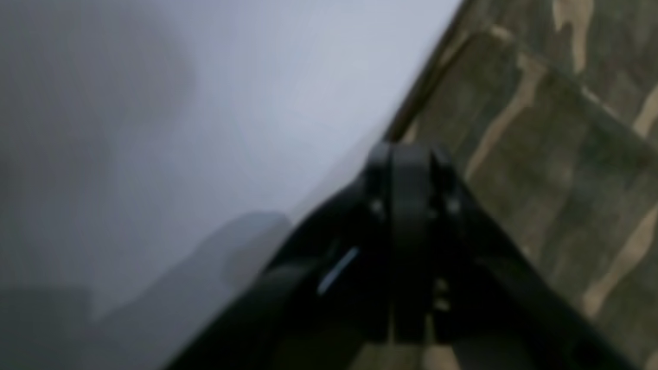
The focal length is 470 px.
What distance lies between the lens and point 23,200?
20.0 centimetres

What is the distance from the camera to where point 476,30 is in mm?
196

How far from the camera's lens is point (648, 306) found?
0.172m

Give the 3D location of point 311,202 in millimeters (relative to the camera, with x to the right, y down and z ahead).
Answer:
(-6, 7, 189)

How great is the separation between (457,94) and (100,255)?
0.153 meters

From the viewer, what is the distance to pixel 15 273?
0.195 metres

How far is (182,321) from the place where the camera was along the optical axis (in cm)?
18.6

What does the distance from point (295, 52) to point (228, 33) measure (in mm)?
29

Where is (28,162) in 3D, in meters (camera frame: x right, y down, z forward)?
(-0.115, -0.008, 0.203)

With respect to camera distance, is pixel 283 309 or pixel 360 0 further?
pixel 360 0

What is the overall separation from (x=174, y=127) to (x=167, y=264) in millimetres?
54

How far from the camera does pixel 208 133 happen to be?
0.651ft

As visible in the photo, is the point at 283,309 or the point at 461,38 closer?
the point at 283,309

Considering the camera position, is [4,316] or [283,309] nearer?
[283,309]

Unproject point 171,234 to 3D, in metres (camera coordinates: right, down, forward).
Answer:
(-0.059, 0.019, 0.192)

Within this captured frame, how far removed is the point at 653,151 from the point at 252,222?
17.1 cm

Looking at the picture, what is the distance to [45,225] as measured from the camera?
19.8 centimetres

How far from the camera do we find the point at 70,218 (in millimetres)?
197

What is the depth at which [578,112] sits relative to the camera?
18.7 centimetres

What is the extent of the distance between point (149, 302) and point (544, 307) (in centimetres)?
16.0

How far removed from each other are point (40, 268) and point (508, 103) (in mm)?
194
